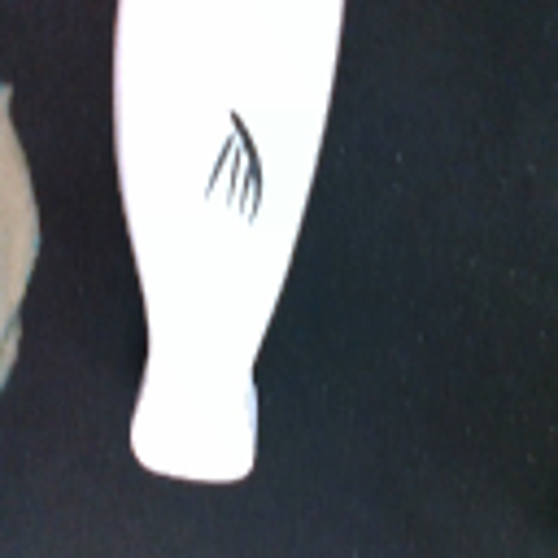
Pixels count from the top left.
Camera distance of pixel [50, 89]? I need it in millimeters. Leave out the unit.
84
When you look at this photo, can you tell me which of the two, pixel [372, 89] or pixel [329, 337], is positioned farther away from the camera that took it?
pixel [329, 337]
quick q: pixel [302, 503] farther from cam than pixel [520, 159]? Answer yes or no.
yes
